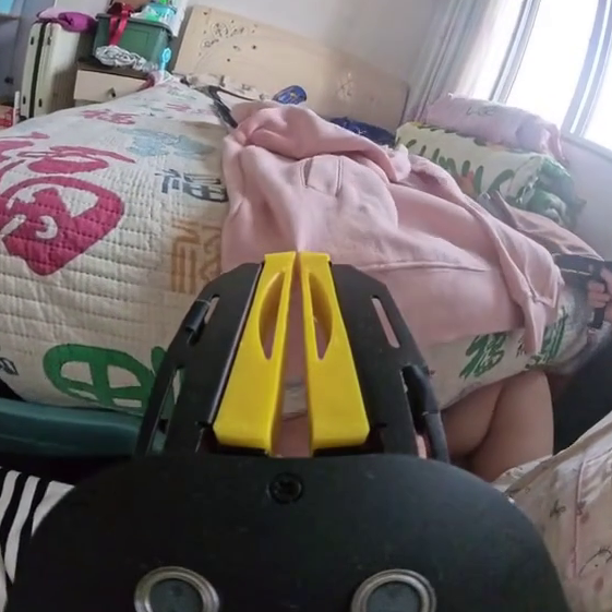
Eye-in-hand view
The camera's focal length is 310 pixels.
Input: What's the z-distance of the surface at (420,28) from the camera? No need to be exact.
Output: ~2.0 m
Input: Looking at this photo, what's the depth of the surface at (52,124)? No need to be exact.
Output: ~0.3 m
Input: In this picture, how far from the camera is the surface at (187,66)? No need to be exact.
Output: ~1.8 m
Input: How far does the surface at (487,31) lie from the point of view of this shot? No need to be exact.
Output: ~1.5 m
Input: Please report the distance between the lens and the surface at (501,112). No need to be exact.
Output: ~1.2 m
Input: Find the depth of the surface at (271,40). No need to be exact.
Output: ~1.9 m
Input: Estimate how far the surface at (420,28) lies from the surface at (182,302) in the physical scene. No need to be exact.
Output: ~3.4 m
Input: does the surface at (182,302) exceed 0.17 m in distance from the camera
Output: yes
